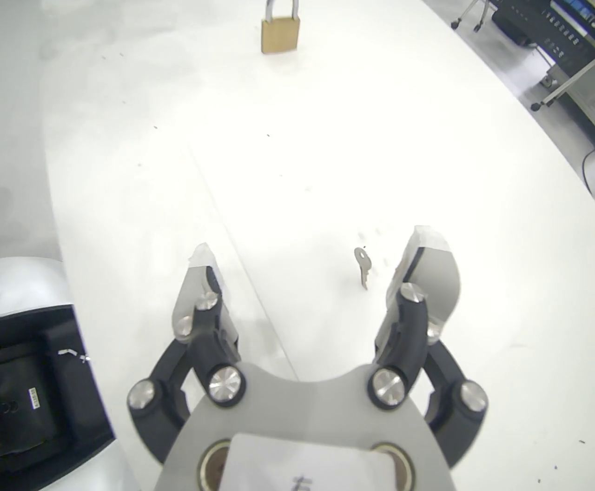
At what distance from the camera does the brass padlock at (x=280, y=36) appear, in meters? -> Around 0.245 m.
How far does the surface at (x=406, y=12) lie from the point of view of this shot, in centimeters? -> Around 36.0 cm.
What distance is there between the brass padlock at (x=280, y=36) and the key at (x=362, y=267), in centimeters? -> Around 27.0 cm.
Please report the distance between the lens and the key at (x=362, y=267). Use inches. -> Around 7.2 in.
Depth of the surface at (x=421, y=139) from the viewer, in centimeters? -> Around 25.0 cm.
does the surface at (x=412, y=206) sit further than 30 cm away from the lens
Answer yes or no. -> No.
